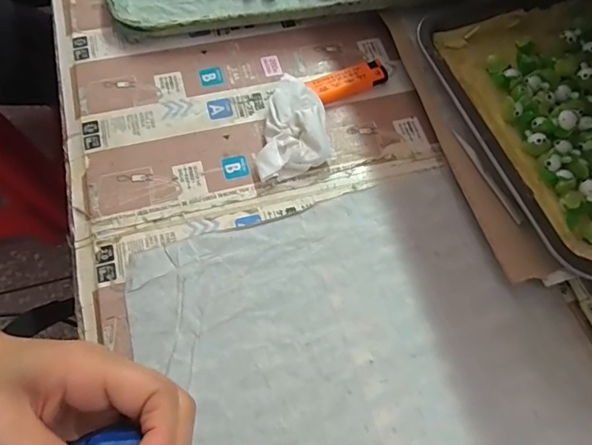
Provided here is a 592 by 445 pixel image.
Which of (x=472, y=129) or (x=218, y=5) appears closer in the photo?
(x=472, y=129)

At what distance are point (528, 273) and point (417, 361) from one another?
0.102 metres

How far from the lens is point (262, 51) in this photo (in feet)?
1.375

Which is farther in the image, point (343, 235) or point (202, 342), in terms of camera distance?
point (343, 235)

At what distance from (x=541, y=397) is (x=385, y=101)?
262 mm

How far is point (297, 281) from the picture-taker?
329 mm

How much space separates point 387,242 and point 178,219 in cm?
16.1

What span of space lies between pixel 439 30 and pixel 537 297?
24.0cm

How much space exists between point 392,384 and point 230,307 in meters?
0.122

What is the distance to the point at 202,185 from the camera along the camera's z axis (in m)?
0.357

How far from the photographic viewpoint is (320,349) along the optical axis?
30.9 centimetres

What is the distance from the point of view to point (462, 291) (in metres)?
0.333

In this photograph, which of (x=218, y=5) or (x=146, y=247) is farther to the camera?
(x=218, y=5)

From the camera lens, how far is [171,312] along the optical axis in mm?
318

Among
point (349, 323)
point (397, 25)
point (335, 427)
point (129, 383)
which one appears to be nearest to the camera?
point (129, 383)

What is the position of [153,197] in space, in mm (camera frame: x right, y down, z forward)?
(-110, -19, 351)

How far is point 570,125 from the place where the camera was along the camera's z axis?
340 millimetres

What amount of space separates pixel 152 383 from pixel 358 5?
14.41 inches

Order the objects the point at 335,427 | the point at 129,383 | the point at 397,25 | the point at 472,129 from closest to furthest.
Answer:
the point at 129,383 → the point at 335,427 → the point at 472,129 → the point at 397,25

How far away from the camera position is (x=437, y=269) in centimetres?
33.9

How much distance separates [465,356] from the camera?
31.3 cm

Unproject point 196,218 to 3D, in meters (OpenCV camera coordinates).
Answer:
(-0.077, -0.003, 0.347)

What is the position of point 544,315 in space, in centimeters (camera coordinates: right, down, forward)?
(18.1, 6.7, 32.6)
